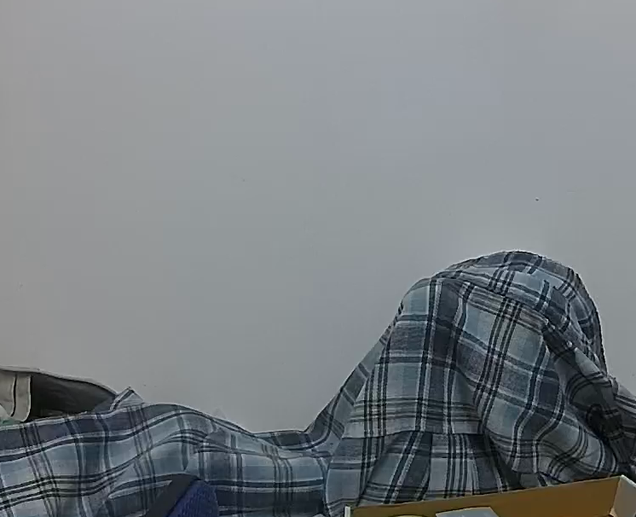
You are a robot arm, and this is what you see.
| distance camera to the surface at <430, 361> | 38.6 cm. |
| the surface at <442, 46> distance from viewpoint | 54.2 cm. |
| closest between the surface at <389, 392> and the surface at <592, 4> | The surface at <389, 392>. |
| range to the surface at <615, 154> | 52.6 cm. |
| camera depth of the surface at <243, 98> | 55.7 cm. |
